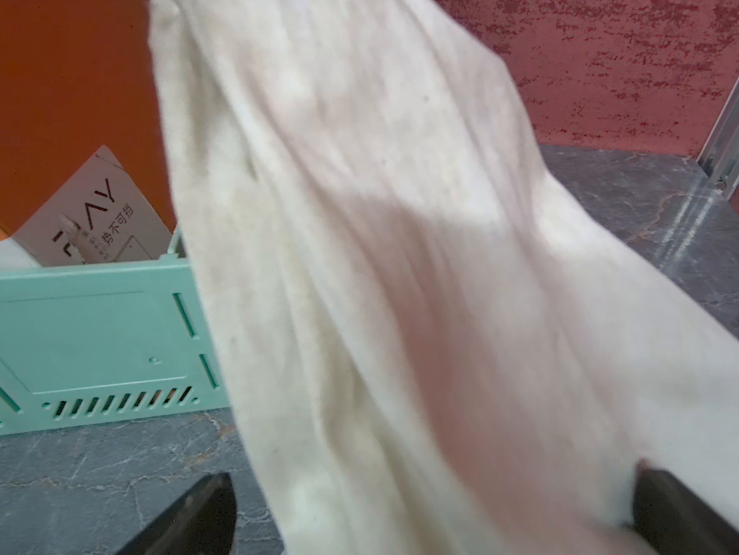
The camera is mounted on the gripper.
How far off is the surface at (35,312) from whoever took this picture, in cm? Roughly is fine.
17 cm.
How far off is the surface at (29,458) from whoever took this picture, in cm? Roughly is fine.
22 cm.
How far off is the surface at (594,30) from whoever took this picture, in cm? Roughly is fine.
36 cm.
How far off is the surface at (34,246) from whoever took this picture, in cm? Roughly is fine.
17 cm.
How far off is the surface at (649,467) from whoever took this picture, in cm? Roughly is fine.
9 cm.
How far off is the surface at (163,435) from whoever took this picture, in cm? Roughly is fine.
22 cm.
